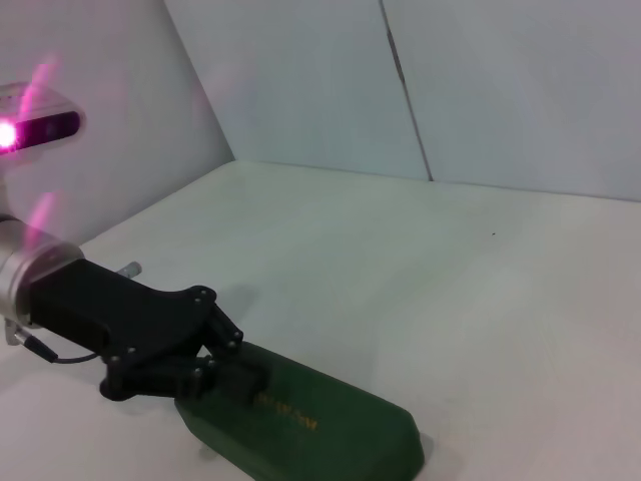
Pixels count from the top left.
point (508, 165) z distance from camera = 21.3 inches
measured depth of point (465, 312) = 16.6 inches
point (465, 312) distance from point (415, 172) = 9.8 inches
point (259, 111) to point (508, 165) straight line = 14.7 inches
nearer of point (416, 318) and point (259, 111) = Point (416, 318)
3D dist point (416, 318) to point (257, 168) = 19.5 inches
